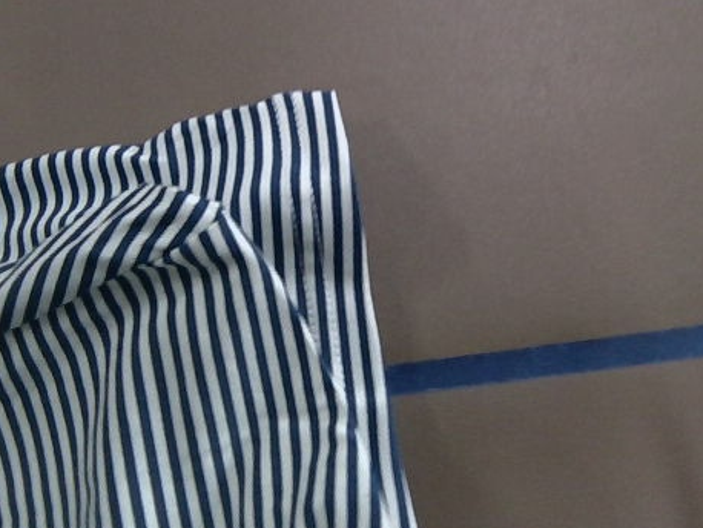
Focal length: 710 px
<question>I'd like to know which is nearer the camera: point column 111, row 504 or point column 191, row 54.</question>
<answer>Point column 111, row 504, it seems.</answer>
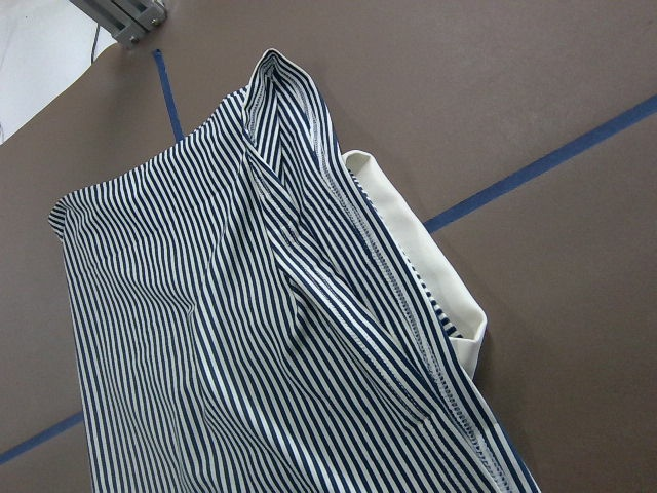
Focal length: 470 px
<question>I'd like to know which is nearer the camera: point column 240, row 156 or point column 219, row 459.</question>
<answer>Point column 219, row 459, it seems.</answer>
